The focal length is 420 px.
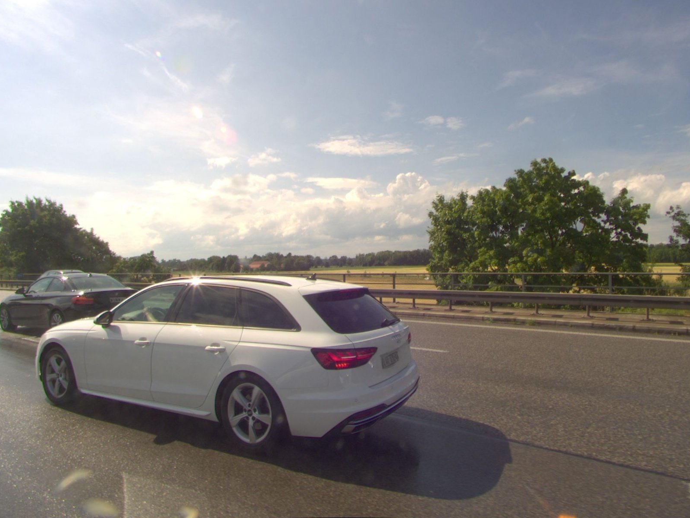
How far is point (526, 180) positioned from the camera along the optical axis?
19.2 meters

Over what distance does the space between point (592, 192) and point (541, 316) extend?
10947 mm

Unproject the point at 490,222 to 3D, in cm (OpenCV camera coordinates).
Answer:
(645, -155, 1891)

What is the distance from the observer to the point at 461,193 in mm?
21719

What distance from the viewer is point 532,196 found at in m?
18.9

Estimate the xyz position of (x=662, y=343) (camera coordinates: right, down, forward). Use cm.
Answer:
(631, 162, 842)

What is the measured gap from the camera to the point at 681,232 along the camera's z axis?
1722cm

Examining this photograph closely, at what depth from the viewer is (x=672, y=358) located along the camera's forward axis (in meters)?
7.08

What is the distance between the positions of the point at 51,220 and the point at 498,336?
158 feet

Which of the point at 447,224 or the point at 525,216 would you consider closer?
the point at 525,216

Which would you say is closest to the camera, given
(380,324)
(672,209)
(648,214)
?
(380,324)

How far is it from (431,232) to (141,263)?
34921 mm

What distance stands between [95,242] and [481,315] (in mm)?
47944

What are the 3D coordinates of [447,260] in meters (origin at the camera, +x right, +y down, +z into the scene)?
(5.07, 0.07, 20.93)

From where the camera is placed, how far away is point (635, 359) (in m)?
6.84

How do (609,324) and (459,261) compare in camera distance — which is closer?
(609,324)

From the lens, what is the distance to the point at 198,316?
13.4 feet

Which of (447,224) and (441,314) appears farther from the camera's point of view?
(447,224)

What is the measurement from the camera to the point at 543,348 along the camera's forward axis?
793cm

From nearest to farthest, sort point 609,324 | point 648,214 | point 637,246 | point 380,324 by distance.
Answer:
1. point 380,324
2. point 609,324
3. point 648,214
4. point 637,246

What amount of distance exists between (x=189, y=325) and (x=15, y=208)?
5191 cm

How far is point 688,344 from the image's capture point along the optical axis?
8368 mm

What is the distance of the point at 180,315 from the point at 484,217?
17621mm
